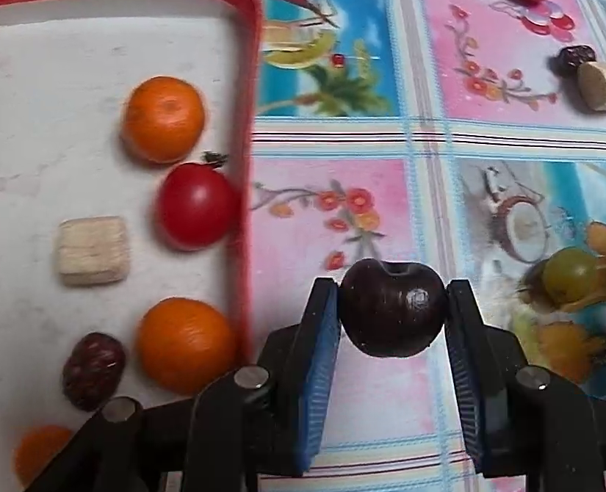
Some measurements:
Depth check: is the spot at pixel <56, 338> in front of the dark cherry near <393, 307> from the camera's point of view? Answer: no
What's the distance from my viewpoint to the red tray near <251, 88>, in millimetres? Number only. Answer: 181
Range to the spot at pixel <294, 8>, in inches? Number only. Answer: 9.0
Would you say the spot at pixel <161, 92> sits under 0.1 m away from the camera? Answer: no
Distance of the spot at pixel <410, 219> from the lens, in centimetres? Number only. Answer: 19.3
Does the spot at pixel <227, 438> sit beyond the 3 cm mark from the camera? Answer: yes
